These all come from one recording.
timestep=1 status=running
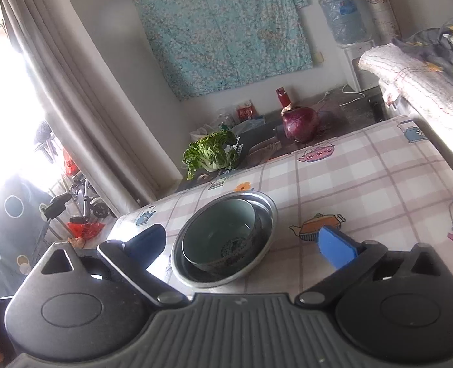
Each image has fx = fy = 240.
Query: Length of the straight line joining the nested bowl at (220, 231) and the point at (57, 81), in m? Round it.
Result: ~1.7 m
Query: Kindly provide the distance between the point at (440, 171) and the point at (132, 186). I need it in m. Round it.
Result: ~1.8 m
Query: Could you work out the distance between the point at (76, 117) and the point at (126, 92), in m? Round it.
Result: ~0.4 m
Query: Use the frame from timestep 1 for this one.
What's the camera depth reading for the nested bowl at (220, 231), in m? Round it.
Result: ~0.4 m
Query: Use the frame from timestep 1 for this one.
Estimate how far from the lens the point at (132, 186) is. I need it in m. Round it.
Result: ~1.7 m
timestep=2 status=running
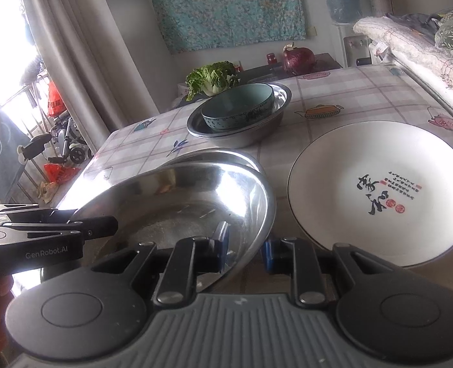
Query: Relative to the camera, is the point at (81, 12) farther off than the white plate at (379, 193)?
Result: Yes
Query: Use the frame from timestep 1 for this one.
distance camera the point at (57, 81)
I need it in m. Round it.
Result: ~1.3 m
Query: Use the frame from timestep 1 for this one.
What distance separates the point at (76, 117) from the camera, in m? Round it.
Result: ~1.4 m
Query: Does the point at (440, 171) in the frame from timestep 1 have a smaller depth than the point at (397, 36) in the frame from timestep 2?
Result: Yes
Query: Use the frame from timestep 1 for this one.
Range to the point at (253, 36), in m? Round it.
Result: ~1.6 m
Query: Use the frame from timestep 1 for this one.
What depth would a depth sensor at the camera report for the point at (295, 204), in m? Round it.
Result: ~0.4 m
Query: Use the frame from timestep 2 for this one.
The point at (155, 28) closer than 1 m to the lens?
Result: No
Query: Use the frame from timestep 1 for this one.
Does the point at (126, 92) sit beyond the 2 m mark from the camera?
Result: No
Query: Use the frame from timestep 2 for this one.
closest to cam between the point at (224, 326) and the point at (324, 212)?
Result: The point at (224, 326)
